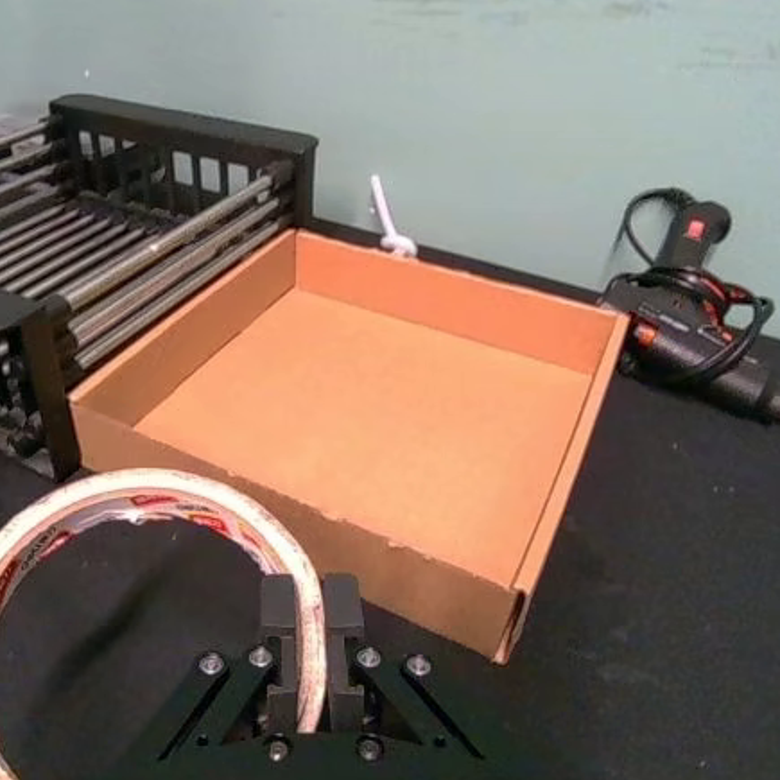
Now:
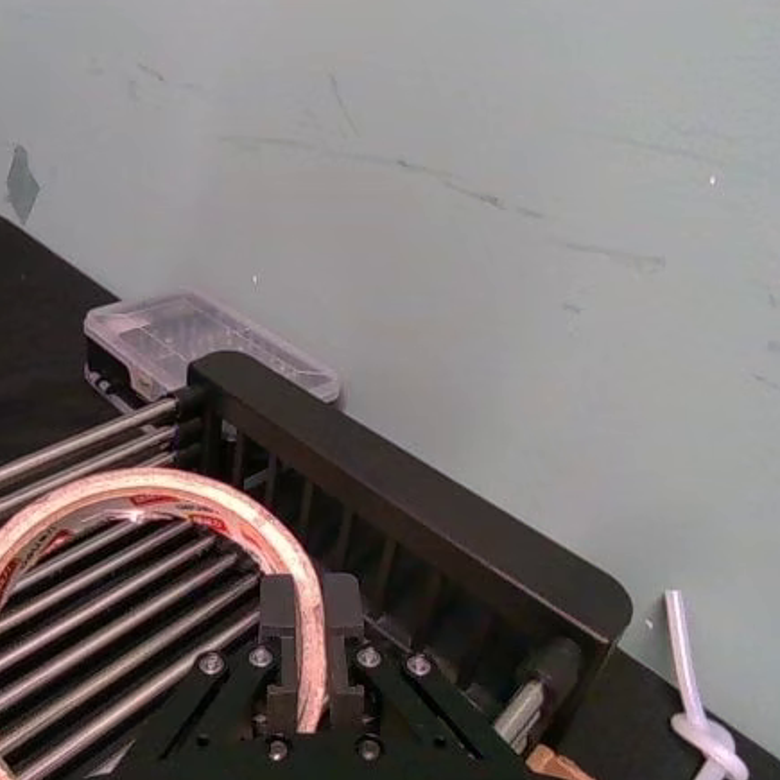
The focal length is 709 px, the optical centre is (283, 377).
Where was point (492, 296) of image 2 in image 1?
[236, 23]
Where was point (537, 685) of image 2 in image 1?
[267, 176]
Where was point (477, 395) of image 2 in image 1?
[245, 97]
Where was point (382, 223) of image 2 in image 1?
out of view
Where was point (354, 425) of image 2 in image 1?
[161, 109]
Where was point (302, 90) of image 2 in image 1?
out of view
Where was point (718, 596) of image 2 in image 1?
[395, 170]
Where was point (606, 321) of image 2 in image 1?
[298, 14]
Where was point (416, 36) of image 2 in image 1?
out of view
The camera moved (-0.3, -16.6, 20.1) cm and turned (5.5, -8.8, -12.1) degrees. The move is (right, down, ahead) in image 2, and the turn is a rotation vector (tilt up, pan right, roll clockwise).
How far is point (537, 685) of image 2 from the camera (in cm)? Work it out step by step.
In image 1: (267, 176)
Lens distortion: small
With the camera's turn undone = (267, 176) rotated by (-5.5, 8.8, 12.1) degrees = (410, 258)
Shift in y = 258 - 685 = -427 px
Pixels from centre = 258 - 377 = -119 px
Depth = (focal length * move down - pixels from centre * move ahead) / shift = (709 * (-16.6) - (-119) * 20.1) / (-427) = (-11769.4 - (-2391.9)) / (-427) = -9377.5 / (-427) = 22.0 cm
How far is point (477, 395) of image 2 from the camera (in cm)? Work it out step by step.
In image 1: (245, 97)
Lens distortion: small
With the camera's turn undone = (245, 97) rotated by (-5.5, 8.8, 12.1) degrees = (404, 180)
Shift in y = 180 - 395 = -215 px
Pixels from centre = 180 - 377 = -197 px
Depth = (focal length * move down - pixels from centre * move ahead) / shift = (709 * (-16.6) - (-197) * 20.1) / (-215) = (-11769.4 - (-3959.7)) / (-215) = -7809.7 / (-215) = 36.3 cm
